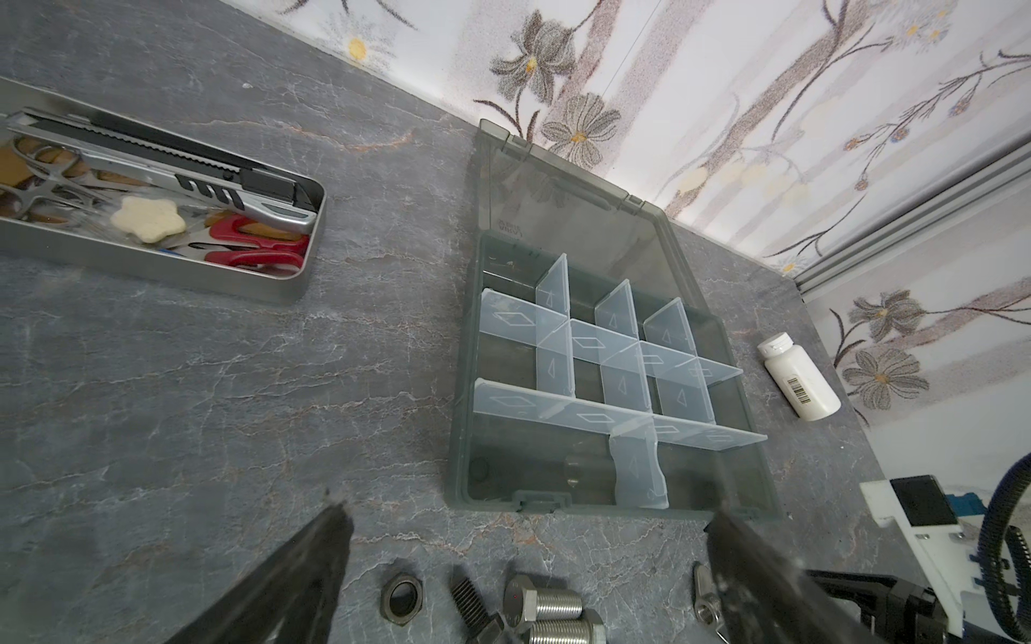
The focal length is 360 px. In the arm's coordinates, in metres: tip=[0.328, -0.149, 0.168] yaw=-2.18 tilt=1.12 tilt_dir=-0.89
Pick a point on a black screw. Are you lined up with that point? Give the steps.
Black screw: at (472, 604)
Where the gripper would land, going straight down: (392, 547)
Gap right in the image ≈ 0.046 m
Gap up in the image ≈ -0.026 m
Image right, in the arm's axes = (cos(yaw), sin(yaw)) = (cos(-2.18), sin(-2.18)) = (-0.572, -0.820)
Image up, in the arm's axes = (-sin(yaw), cos(yaw)) = (0.820, -0.572)
Move = gap right · image right + gap up · image up = 0.046 · (-0.572, -0.820) + (-0.026) · (0.820, -0.572) = (-0.048, -0.023) m
Goal = tip + move = (0.328, -0.149) + (-0.048, -0.023) = (0.280, -0.172) m
Length of the move = √((-0.048)² + (-0.023)²) = 0.053 m
Lined up (within 0.02 m)? 0.053 ≥ 0.02, so no
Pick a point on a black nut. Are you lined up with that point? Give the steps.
Black nut: at (400, 600)
Where the gripper would land, going straight down: (392, 547)
Gap right in the image ≈ 0.007 m
Gap up in the image ≈ -0.024 m
Image right, in the arm's axes = (cos(yaw), sin(yaw)) = (cos(-2.18), sin(-2.18)) = (-0.572, -0.820)
Image up, in the arm's axes = (-sin(yaw), cos(yaw)) = (0.820, -0.572)
Move = gap right · image right + gap up · image up = 0.007 · (-0.572, -0.820) + (-0.024) · (0.820, -0.572) = (-0.024, 0.008) m
Goal = tip + move = (0.328, -0.149) + (-0.024, 0.008) = (0.304, -0.141) m
Length of the move = √((-0.024)² + 0.008²) = 0.025 m
Lined up (within 0.02 m)? 0.025 ≥ 0.02, so no
